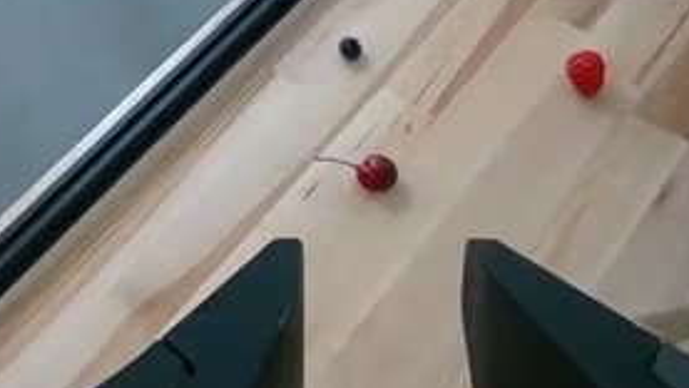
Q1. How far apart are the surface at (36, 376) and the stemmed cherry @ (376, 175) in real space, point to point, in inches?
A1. 8.7 inches

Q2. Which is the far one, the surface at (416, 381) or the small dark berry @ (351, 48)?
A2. the small dark berry @ (351, 48)

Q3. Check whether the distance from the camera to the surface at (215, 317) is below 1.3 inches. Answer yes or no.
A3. no

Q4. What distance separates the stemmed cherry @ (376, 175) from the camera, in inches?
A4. 18.7 inches

